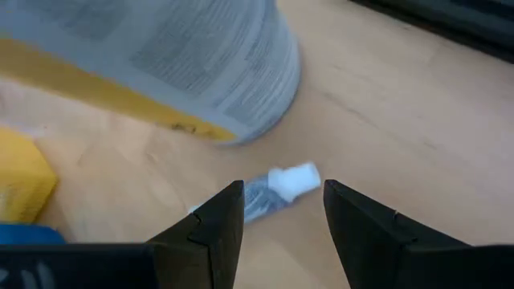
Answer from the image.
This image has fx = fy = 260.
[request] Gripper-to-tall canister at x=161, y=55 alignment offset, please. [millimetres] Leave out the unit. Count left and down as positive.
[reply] [+44, -54]
